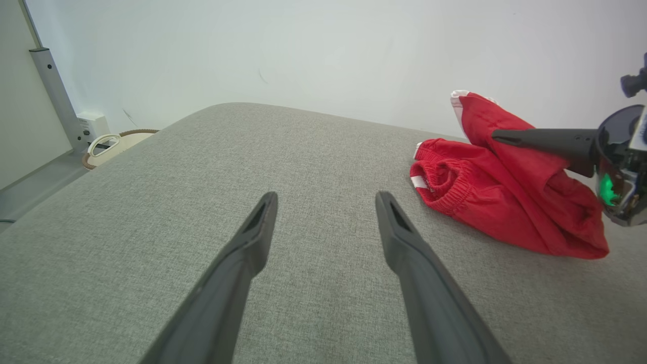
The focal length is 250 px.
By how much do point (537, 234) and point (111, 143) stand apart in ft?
3.132

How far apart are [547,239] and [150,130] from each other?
3.012 feet

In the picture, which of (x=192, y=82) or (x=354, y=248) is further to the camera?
(x=192, y=82)

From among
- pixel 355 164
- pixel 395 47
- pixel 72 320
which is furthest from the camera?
pixel 395 47

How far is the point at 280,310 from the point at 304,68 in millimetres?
555

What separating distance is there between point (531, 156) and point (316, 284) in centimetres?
20.3

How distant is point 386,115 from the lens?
0.623 meters

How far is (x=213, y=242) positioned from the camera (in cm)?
20.6

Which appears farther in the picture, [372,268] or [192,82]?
[192,82]

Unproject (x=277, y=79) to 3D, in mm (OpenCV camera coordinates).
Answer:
(-111, -246, 618)

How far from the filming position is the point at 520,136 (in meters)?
0.199

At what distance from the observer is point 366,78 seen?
58.4 centimetres

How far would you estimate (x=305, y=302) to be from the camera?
175 mm

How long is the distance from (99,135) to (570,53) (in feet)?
4.191

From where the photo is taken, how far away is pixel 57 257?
186 mm

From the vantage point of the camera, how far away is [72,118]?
2.279 ft

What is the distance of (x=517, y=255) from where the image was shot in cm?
21.8

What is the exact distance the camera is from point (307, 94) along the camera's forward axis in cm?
62.6

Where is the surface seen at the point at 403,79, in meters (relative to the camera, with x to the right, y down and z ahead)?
(0.193, -0.228, 0.572)

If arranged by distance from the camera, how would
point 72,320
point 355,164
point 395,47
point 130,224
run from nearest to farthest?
point 72,320 → point 130,224 → point 355,164 → point 395,47

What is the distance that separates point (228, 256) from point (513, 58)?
0.690m

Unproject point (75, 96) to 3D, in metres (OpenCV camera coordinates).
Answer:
(-0.778, -0.253, 0.733)

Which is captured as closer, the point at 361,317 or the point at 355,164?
the point at 361,317
